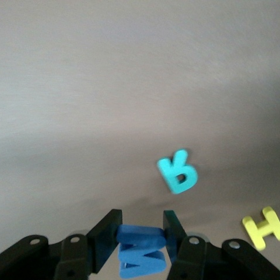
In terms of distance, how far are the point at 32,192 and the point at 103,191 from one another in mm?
64

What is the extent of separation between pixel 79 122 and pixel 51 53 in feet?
0.194

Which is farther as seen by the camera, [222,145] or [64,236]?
[64,236]

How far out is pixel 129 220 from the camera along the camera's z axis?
0.208m

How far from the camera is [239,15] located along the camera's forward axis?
0.559ft

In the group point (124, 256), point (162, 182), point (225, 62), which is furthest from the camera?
point (162, 182)

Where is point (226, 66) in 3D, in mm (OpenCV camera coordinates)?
(70, -60, 178)

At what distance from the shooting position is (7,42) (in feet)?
0.615

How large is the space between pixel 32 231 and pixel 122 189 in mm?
96

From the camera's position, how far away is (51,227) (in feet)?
0.706

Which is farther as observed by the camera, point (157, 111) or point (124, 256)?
point (157, 111)

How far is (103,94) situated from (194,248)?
0.443 feet

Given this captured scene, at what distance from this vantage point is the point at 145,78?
184 mm

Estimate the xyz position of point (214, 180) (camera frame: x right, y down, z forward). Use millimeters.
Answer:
(66, 36, 195)

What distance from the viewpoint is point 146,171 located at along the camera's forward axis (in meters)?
0.199

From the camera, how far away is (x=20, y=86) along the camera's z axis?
0.193 m

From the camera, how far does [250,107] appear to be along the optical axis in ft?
0.597
